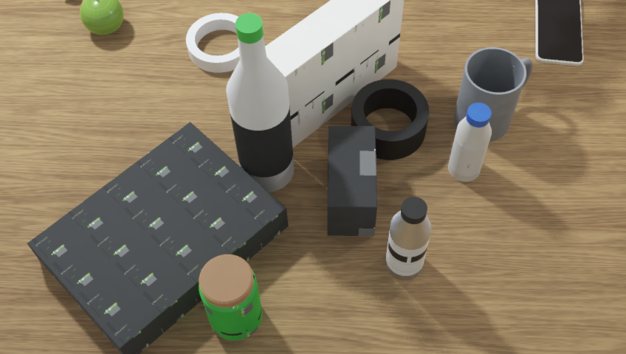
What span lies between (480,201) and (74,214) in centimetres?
54.8

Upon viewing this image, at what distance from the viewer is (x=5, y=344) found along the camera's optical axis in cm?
97.9

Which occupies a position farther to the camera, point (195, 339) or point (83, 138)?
point (83, 138)

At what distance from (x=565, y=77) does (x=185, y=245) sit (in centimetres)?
63.1

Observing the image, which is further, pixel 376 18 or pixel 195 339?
pixel 376 18

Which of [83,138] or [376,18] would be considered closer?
[376,18]

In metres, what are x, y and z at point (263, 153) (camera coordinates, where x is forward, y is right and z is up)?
(1.006, -0.065, 0.031)

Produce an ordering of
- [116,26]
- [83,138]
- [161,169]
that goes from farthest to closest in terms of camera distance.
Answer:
[116,26] > [83,138] > [161,169]

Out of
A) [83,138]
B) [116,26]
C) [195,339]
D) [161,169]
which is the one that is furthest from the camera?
[116,26]

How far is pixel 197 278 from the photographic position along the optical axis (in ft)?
3.172

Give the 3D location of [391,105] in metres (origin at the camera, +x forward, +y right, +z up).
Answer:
(1.158, 0.117, 0.106)

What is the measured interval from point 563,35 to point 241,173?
1.854 feet

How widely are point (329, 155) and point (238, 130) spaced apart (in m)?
0.128

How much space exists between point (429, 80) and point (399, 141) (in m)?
0.163

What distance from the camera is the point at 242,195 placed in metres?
1.029

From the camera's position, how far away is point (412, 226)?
35.83 inches

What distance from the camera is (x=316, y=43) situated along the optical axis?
101.6cm

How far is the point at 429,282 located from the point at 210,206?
0.995ft

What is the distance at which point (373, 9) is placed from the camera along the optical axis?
1047 mm

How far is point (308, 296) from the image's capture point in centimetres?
100.6

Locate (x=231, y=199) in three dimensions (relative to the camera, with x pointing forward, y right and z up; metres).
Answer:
(1.026, -0.108, -0.030)

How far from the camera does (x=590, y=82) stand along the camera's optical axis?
118.3cm

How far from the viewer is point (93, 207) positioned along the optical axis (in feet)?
3.358
